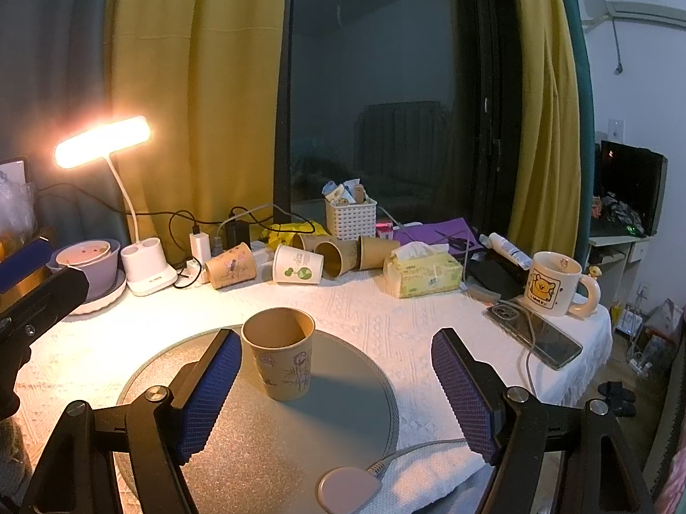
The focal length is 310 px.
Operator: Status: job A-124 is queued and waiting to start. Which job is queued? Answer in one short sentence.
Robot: The queued job is A-124.
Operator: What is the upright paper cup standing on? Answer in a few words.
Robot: A round grey mat.
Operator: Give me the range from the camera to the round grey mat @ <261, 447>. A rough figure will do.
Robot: 241 millimeters
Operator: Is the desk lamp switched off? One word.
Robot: No
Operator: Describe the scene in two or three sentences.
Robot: A table with a white cloth stands by a dark window with yellow curtains, lit by a small desk lamp. Several paper cups, a tissue pack, a phone and a mug with a cartoon bear are spread over it. Two dark gripper jaws with blue pads reach in from the bottom of the view.
